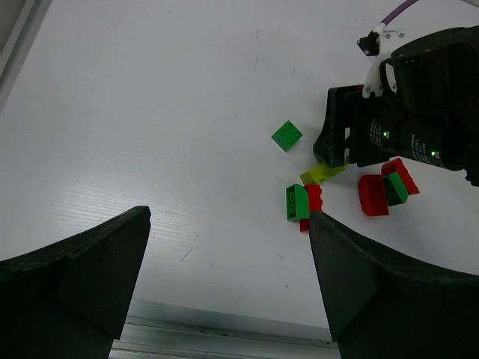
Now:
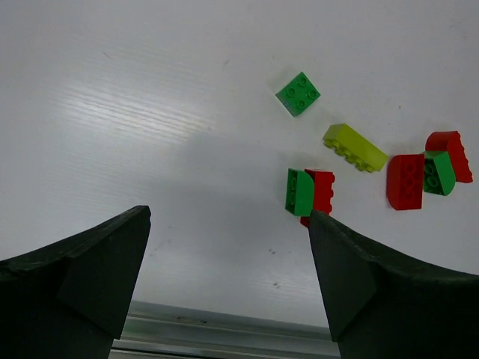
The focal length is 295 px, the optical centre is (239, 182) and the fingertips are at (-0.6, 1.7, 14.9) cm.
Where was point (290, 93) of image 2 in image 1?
[282, 132]
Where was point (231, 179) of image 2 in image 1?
[244, 196]
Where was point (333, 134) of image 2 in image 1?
[315, 161]
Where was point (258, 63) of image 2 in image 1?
[257, 117]
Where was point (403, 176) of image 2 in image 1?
[370, 191]
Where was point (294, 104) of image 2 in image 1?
[286, 140]
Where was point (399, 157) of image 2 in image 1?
[364, 177]
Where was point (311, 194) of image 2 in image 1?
[307, 202]
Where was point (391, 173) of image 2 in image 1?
[361, 190]
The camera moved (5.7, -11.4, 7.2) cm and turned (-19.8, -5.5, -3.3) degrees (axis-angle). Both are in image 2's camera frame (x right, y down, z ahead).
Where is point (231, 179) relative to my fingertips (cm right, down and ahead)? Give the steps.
In image 1: (244, 196)
Lens distortion: small
With the camera's turn undone = (244, 196) rotated by (19.8, 5.5, 3.3) degrees = (276, 92)
Shift in y = 92 − 179 = -87 px
Pixels from centre = 92 − 182 = -90 px
Depth = (focal length × move down − pixels from centre × move ahead) / shift = (295 × (-11.4) − (-90) × 7.2) / (-87) = (-3363 − (-648)) / (-87) = -2715 / (-87) = 31.2 cm
Right of the camera = (x − centre x) × depth / focal length = (231 − 239) × 31.2 / 295 = -0.8 cm
Down from the camera = (y − centre y) × depth / focal length = (179 − 182) × 31.2 / 295 = -0.3 cm
Offset = (right, down, depth) − fingertips = (-0.8, -0.3, 31.2) − (-0.6, 1.7, 14.9) = (-0.2, -2.0, 16.3) cm
Between the fingers? no
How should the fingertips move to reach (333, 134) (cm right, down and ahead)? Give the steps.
In image 1: (315, 161)
Lens distortion: small
With the camera's turn undone = (315, 161) rotated by (19.8, 5.5, 3.3) degrees = (359, 55)
Shift in y = 55 − 134 = -79 px
Pixels from centre = 55 − 182 = -127 px
Depth = (focal length × move down − pixels from centre × move ahead) / shift = (295 × (-11.4) − (-127) × 7.2) / (-79) = (-3363 − (-914.4)) / (-79) = -2448.6 / (-79) = 31.0 cm
Right of the camera = (x − centre x) × depth / focal length = (333 − 239) × 31.0 / 295 = 9.9 cm
Down from the camera = (y − centre y) × depth / focal length = (134 − 182) × 31.0 / 295 = -5.0 cm
Offset = (right, down, depth) − fingertips = (9.9, -5.0, 31.0) − (-0.6, 1.7, 14.9) = (10.5, -6.7, 16.1) cm
Between the fingers? no
